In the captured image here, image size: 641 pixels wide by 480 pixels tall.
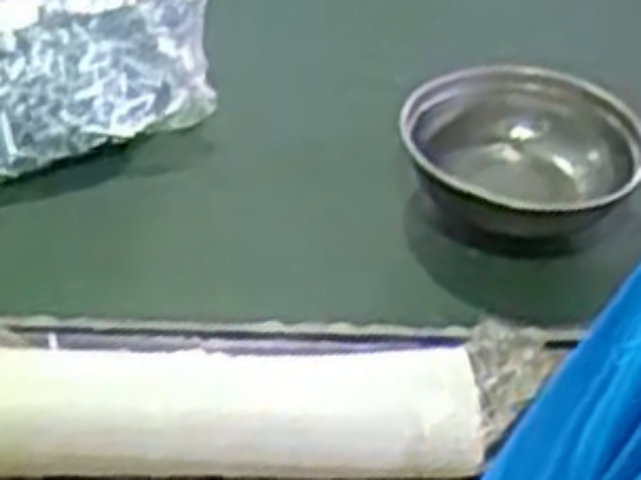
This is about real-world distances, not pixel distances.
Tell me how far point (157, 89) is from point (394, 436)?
364 millimetres

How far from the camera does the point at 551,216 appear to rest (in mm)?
893

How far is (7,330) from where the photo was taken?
0.83m

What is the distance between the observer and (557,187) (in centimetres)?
94.8

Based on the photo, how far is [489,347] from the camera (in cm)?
81.6

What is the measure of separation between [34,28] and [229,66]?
8.92 inches

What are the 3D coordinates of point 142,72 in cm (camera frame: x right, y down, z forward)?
(-12.6, -11.8, 102.8)

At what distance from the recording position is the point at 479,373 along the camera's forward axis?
801 millimetres

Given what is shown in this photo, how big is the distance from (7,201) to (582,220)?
369 millimetres

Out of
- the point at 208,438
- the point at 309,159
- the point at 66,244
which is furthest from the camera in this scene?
the point at 309,159

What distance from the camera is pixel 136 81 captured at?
1.03 metres

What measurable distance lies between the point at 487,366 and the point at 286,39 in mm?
518

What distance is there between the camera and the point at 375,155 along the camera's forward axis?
110.8 cm

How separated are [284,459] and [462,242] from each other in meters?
0.20

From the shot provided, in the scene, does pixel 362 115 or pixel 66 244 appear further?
pixel 362 115

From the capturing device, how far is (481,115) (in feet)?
3.26

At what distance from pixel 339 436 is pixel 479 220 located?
7.74 inches

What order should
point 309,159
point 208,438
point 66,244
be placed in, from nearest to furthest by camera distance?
point 208,438 → point 66,244 → point 309,159

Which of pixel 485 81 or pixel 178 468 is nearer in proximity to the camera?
pixel 178 468

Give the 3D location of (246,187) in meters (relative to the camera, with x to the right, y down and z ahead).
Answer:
(-0.052, -0.037, 1.017)

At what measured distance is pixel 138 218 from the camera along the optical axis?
0.96m

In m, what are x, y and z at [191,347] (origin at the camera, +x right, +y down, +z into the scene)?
(-0.074, 0.062, 0.832)
